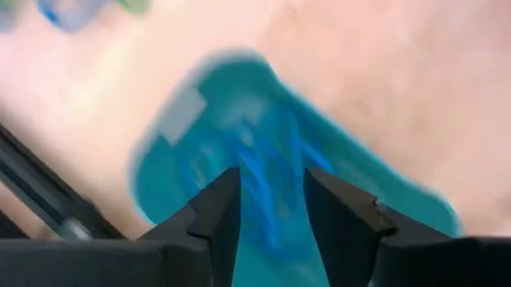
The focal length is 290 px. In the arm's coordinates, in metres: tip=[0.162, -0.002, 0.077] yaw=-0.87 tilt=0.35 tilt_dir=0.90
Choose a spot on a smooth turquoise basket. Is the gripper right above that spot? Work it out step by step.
Smooth turquoise basket: at (236, 121)
Spot straight below the gripper: (268, 160)
Gap right in the picture: about -0.021 m
Gap up in the picture: about 0.024 m
Picture right, in the arm's axes = (cos(yaw), sin(yaw)) = (cos(-0.87), sin(-0.87)) = (0.645, -0.764)
Picture up, in the arm's axes = (-sin(yaw), cos(yaw)) = (0.764, 0.645)
Move = gap right * picture right + gap up * picture up = -0.021 * (0.645, -0.764) + 0.024 * (0.764, 0.645) = (0.005, 0.032) m
Goal = tip + move = (0.162, -0.002) + (0.005, 0.032) = (0.167, 0.030) m
Length of the move = sqrt(0.005^2 + 0.032^2) = 0.032 m
Lined up (within 0.02 m)? 0.032 >= 0.02, so no
